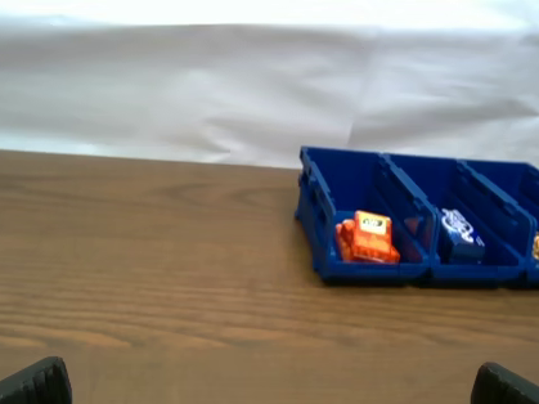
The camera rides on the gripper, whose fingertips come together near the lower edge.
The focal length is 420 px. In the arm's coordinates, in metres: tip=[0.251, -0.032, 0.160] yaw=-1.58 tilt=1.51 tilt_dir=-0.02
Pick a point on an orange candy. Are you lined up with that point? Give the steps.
Orange candy: pixel (371, 238)
Spot straight below the gripper: below the image
Error right in the image ≈ 0.100 m
Error up in the image ≈ 0.280 m
Image right, in the arm's axes = (cos(yaw), sin(yaw)) = (cos(-1.58), sin(-1.58)) = (-0.009, -1.000)
Image up, in the arm's axes = (-sin(yaw), cos(yaw)) = (1.000, -0.009)
Move = error right · image right + error up · image up = 0.100 · (-0.009, -1.000) + 0.280 · (1.000, -0.009) = (0.279, -0.103) m
Goal = tip + move = (0.251, -0.032) + (0.279, -0.103) = (0.530, -0.135) m
Distance to move = √(0.279² + (-0.103)²) = 0.297 m
Lined up (within 0.02 m)? 0.297 ≥ 0.02, so no
